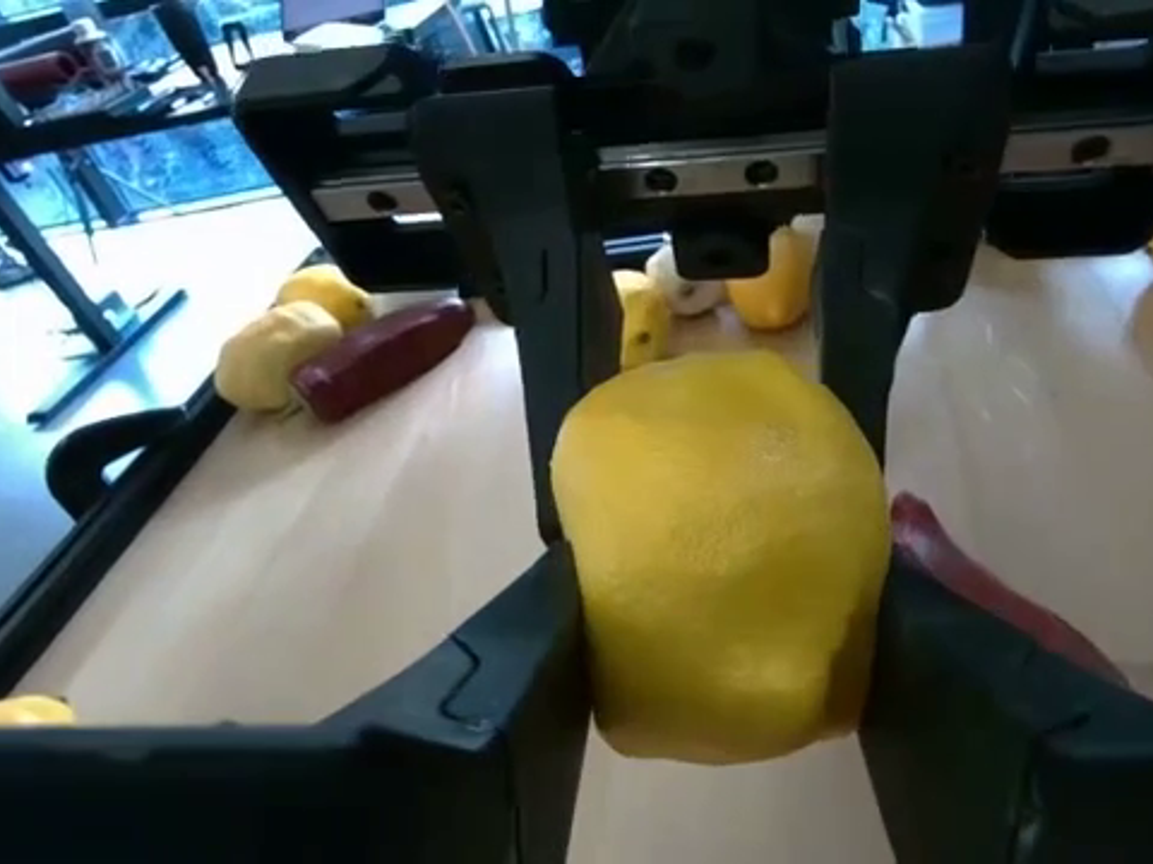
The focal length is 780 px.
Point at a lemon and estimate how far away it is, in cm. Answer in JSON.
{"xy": [714, 466], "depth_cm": 8.7}
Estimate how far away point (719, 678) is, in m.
0.084
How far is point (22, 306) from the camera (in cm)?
307.5
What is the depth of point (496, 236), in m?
0.135
